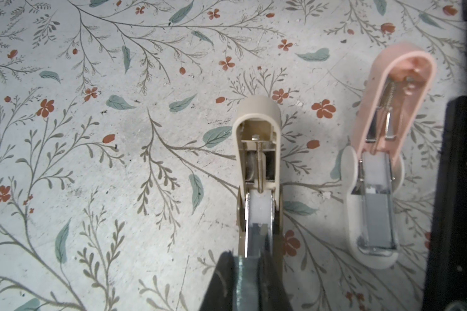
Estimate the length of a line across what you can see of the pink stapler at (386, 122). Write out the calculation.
Actual size: about 11.0 cm
Edges: (358, 260), (403, 42)
Size in pixels = sqrt((403 - 358)^2 + (260 - 42)^2) = 223 px
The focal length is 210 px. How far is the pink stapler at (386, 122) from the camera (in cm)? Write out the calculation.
Distance from the camera = focal length * actual size / size in pixels = 210 * 11.0 / 223 = 10.4 cm
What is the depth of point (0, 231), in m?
0.165
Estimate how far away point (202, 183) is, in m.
0.157
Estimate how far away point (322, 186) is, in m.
0.145
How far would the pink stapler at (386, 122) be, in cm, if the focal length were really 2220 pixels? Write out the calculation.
Distance from the camera = focal length * actual size / size in pixels = 2220 * 11.0 / 223 = 109.5 cm
